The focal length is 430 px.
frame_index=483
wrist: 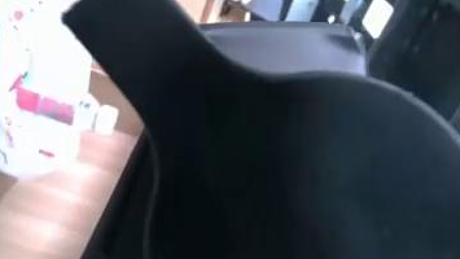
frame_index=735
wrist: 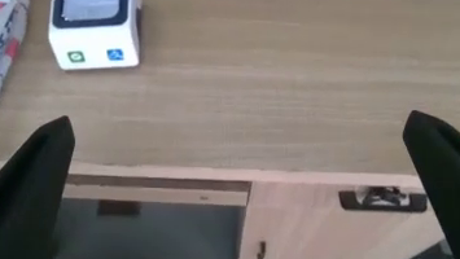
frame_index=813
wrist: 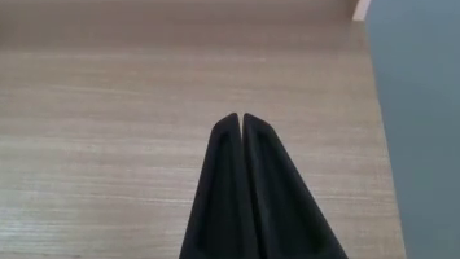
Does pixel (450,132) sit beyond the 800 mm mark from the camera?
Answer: yep
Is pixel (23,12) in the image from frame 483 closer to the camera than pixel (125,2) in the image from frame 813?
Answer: yep
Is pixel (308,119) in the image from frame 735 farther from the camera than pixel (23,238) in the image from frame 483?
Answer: nope
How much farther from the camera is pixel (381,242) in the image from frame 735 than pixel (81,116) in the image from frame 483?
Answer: 170 mm
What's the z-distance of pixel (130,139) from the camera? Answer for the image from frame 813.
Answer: approx. 469 mm
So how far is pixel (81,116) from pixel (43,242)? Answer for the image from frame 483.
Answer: approx. 302 mm
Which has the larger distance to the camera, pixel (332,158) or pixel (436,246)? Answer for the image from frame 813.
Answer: pixel (436,246)
